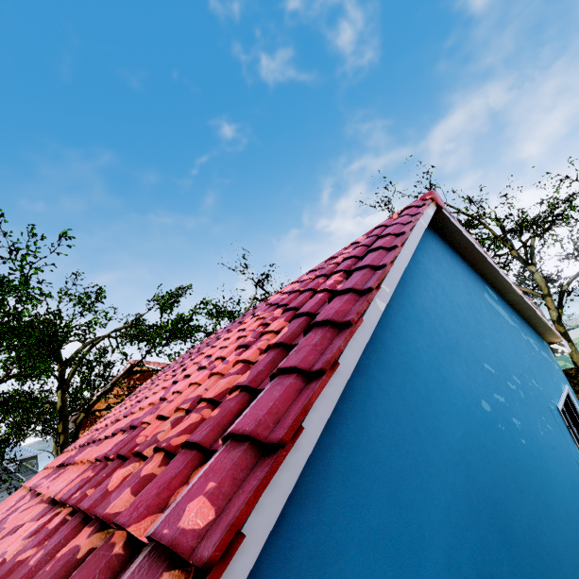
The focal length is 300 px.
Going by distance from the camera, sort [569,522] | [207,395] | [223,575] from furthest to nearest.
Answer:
[569,522] → [207,395] → [223,575]

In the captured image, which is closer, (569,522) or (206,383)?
(206,383)

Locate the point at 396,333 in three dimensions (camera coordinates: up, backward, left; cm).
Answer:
(-45, -301, -107)

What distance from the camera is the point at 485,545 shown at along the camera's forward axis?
2.51 m

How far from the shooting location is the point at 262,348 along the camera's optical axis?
9.96ft

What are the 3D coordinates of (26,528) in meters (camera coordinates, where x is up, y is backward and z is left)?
(-2.40, -3.04, 2.63)

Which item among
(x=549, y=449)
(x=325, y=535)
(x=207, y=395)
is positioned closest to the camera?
(x=325, y=535)

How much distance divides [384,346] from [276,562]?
183 cm

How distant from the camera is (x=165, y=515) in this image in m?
1.23

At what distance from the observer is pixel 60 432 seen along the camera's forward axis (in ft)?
49.5

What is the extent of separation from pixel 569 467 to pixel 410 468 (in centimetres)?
460

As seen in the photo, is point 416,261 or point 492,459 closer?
point 492,459

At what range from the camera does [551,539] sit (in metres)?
3.33

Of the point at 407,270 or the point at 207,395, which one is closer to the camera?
the point at 207,395

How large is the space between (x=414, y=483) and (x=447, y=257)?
3.96 m

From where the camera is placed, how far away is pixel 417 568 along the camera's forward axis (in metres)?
1.95

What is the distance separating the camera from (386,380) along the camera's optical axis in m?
2.58

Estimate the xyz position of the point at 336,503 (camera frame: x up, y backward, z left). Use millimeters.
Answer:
(-1266, -1761, -279)

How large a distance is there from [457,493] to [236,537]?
238 centimetres

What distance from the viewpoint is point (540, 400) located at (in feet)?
17.4

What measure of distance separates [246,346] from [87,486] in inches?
75.6

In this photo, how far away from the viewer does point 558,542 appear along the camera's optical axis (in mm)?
3426

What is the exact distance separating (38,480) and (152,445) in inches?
246
